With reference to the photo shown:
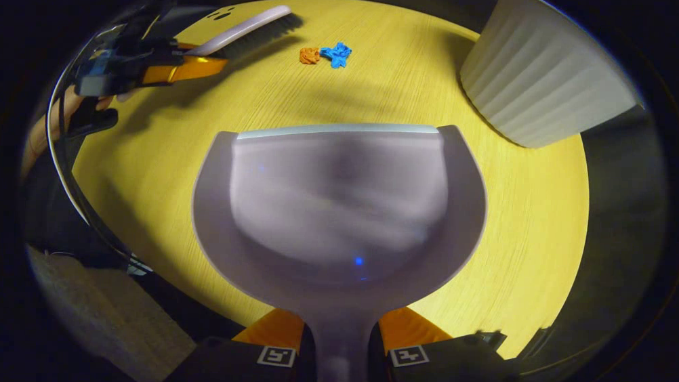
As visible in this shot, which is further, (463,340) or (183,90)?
(183,90)

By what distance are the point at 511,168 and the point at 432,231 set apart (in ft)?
0.596

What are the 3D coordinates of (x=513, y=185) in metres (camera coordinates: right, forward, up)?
(0.224, 0.214, 0.011)

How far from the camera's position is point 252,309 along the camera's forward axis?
19.2cm

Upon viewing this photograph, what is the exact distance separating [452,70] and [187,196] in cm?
43.8

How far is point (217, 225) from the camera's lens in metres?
0.143

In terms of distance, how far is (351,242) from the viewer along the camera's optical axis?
0.526 ft

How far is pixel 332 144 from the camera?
177mm

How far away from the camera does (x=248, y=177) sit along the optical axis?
0.177 m

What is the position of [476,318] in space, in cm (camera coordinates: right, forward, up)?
(16.5, 17.8, -17.2)

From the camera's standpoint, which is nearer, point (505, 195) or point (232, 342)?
point (232, 342)

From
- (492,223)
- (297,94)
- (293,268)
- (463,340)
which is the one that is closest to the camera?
(463,340)

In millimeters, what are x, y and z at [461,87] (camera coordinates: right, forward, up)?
(181, 253, 180)

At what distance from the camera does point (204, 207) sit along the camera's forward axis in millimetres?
139

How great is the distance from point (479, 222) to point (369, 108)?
7.69 inches

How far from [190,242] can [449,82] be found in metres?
0.430

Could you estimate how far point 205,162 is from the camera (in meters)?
0.151

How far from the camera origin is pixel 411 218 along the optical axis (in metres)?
0.163

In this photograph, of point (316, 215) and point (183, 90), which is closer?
point (316, 215)

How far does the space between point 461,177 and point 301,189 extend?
12.8 centimetres

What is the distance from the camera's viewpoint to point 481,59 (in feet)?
0.547

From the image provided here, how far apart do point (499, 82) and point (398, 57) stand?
0.561ft

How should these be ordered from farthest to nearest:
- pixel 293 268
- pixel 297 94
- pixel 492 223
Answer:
pixel 297 94 → pixel 492 223 → pixel 293 268
